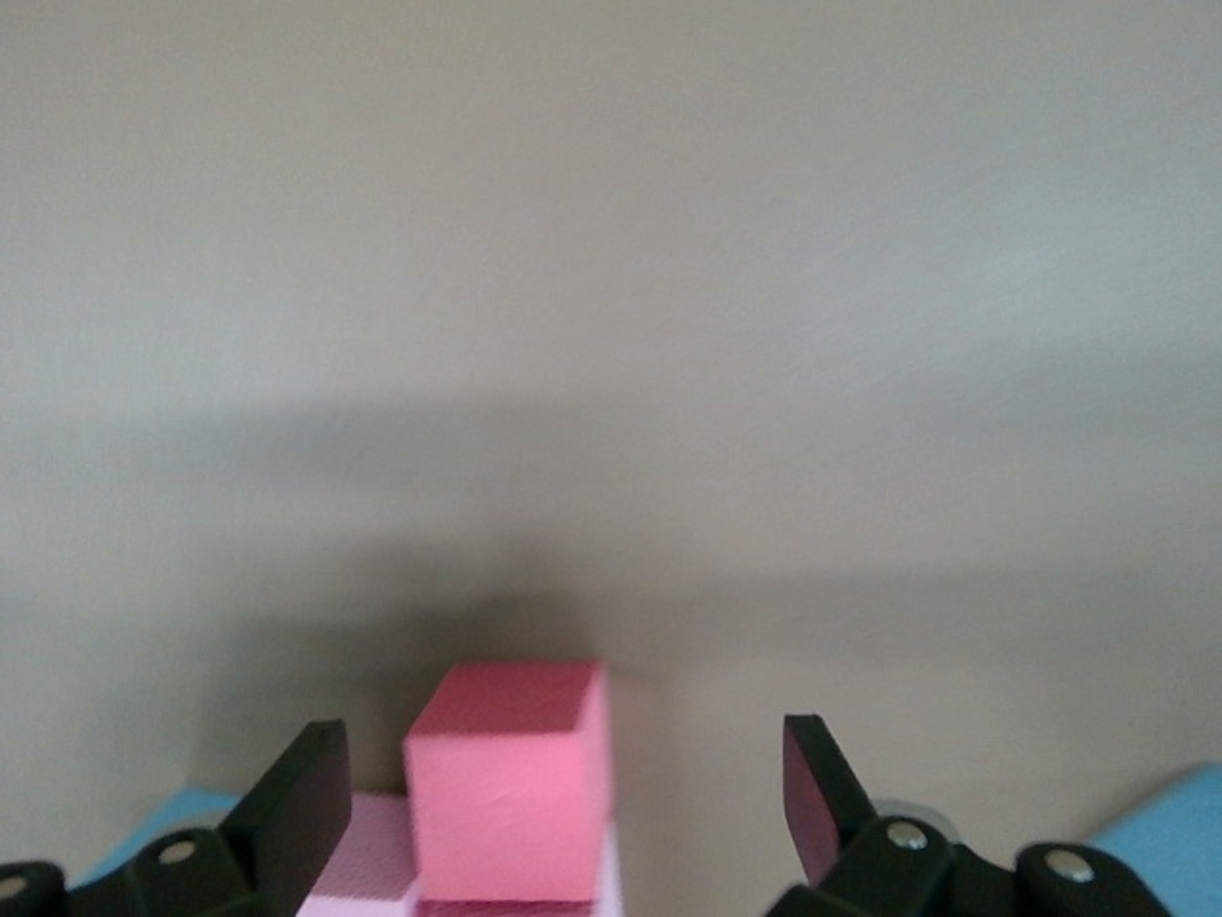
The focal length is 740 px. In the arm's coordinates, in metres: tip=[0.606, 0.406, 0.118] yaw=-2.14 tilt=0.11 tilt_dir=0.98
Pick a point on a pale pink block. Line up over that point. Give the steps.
Pale pink block: at (367, 879)
Spot straight below the gripper: (617, 582)
Error right in the image ≈ -0.086 m
Error up in the image ≈ -0.096 m
Image right, in the arm's axes = (cos(yaw), sin(yaw)) = (cos(-2.14), sin(-2.14)) = (-0.539, -0.842)
Image up, in the arm's axes = (-sin(yaw), cos(yaw)) = (0.842, -0.539)
Move = error right · image right + error up · image up = -0.086 · (-0.539, -0.842) + (-0.096) · (0.842, -0.539) = (-0.034, 0.124) m
Target = tip + move = (0.606, 0.406) + (-0.034, 0.124) = (0.572, 0.530) m
Length of the move = √((-0.034)² + 0.124²) = 0.129 m
Lined up to begin with (within 0.02 m)? 0.129 ≥ 0.02, so no
